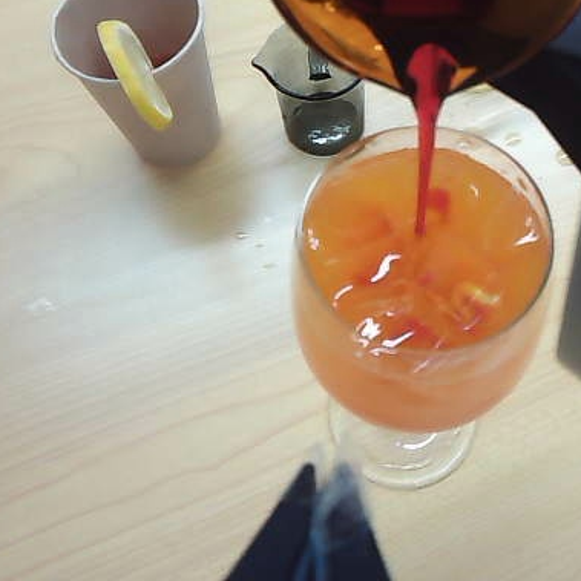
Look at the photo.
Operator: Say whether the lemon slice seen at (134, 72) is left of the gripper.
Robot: yep
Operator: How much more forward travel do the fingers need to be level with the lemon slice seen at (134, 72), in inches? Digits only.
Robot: 9.0
